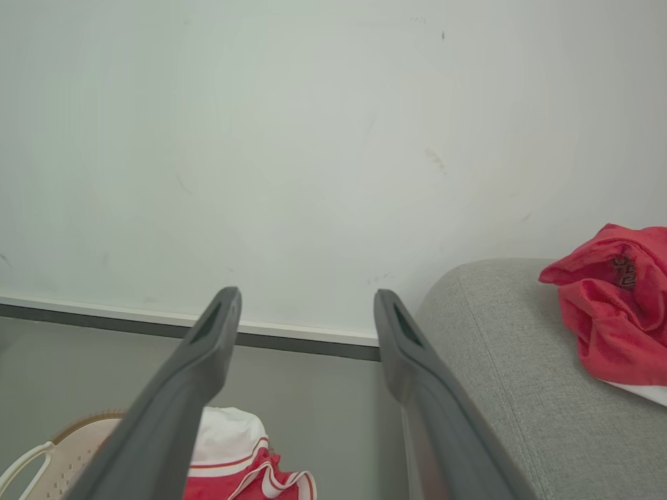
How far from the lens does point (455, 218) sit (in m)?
0.586

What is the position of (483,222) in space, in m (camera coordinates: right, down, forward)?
(0.249, -0.045, 0.584)

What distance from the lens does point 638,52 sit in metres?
0.460

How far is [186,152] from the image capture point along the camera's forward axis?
0.571 metres

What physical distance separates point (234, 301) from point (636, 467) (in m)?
0.276

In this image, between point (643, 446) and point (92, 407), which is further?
point (92, 407)

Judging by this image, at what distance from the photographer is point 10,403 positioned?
22.39 inches

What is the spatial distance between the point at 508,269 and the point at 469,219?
0.173m

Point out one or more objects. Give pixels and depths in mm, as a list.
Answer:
- seat (494,333): 342 mm

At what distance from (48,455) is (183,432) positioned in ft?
1.616

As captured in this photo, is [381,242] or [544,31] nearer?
[544,31]

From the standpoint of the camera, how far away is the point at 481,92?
0.501m

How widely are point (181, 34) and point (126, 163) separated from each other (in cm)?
23.7

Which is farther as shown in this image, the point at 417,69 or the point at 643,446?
the point at 417,69

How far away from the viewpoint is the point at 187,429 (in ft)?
0.224

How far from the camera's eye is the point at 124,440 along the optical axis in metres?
0.055

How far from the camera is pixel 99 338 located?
2.444ft

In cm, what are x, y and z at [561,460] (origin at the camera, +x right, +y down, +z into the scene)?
(15.5, 14.3, 22.1)
